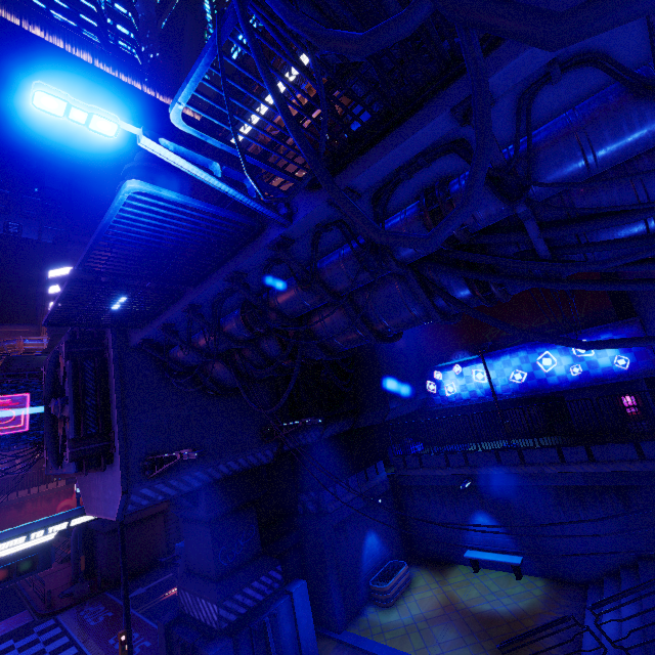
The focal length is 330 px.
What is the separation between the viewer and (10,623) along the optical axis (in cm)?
2092

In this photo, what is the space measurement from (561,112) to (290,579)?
57.1 feet

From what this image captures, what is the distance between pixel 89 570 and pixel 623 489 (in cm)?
3496

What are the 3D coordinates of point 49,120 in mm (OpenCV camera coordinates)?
(-52842, -39412, 62281)

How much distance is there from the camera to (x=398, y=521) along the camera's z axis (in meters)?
18.1

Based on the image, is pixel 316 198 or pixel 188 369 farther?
pixel 188 369

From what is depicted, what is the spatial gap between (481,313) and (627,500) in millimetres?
13010

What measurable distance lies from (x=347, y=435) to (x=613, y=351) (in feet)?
50.2

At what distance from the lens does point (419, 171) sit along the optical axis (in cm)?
490

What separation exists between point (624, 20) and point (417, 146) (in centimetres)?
361

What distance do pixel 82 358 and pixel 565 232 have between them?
11984 mm

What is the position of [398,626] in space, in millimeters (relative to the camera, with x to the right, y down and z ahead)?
(2810, 11826, 12938)

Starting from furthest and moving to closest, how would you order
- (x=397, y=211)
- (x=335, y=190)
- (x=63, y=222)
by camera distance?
1. (x=63, y=222)
2. (x=397, y=211)
3. (x=335, y=190)

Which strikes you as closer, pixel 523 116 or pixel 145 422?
pixel 523 116

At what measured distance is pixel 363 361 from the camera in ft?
67.8

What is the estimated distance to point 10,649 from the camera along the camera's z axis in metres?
17.9

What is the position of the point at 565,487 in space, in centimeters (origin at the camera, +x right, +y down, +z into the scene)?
(983, 661, 1352)

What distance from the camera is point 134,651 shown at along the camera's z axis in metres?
15.4

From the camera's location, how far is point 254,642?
1076cm

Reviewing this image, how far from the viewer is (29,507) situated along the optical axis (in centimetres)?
3769

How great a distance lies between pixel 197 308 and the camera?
812 centimetres

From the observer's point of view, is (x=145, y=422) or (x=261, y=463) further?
(x=261, y=463)

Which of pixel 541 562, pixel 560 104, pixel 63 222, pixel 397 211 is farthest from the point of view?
pixel 63 222
